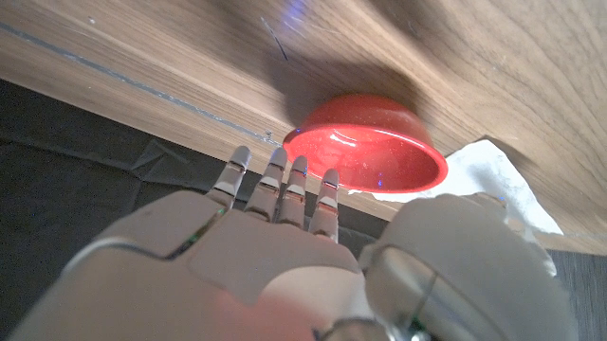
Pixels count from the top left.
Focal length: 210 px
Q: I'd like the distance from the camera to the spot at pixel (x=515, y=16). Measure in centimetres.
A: 11.4
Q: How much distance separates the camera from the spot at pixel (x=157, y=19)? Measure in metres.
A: 0.176
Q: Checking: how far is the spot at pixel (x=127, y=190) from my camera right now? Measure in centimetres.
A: 48.2
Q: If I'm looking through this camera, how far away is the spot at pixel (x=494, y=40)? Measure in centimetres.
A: 12.7
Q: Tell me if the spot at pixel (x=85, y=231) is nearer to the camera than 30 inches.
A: yes
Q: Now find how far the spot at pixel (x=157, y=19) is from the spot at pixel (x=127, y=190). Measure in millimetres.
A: 444
